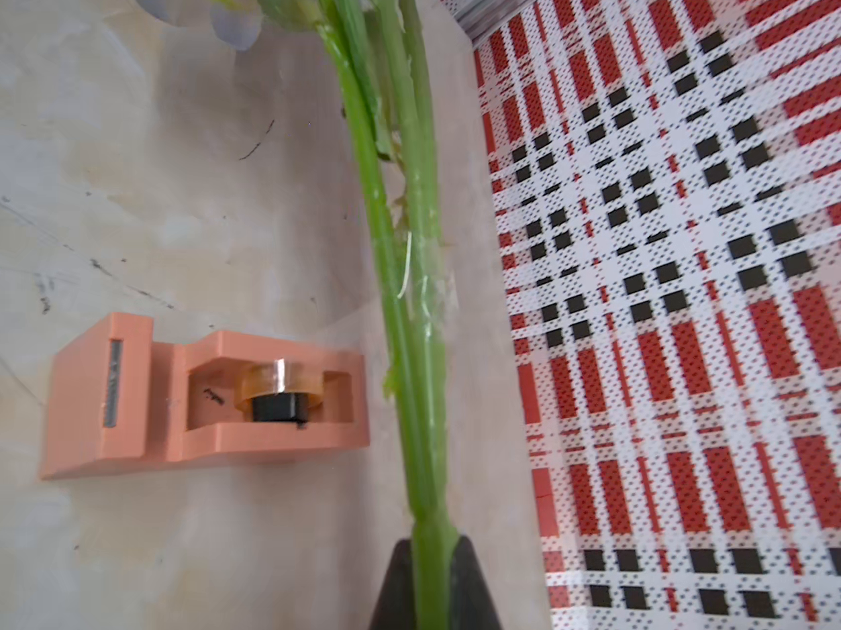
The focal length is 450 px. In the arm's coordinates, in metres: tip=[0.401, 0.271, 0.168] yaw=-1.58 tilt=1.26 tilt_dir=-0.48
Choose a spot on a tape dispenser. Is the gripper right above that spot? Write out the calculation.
Tape dispenser: pixel (198, 405)
Where the gripper would land: (99, 591)
Offset right in the picture: about 0.001 m
Offset up in the picture: about 0.063 m
Picture right, in the arm's axes = (cos(yaw), sin(yaw)) = (cos(-1.58), sin(-1.58)) = (-0.009, -1.000)
Picture up, in the arm's axes = (-sin(yaw), cos(yaw)) = (1.000, -0.009)
Move = offset right * picture right + offset up * picture up = 0.001 * (-0.009, -1.000) + 0.063 * (1.000, -0.009) = (0.063, -0.002) m
Target = tip + move = (0.401, 0.271) + (0.063, -0.002) = (0.464, 0.269) m
Length of the move = sqrt(0.063^2 + (-0.002)^2) = 0.063 m
Lined up (within 0.02 m)? 0.063 >= 0.02, so no
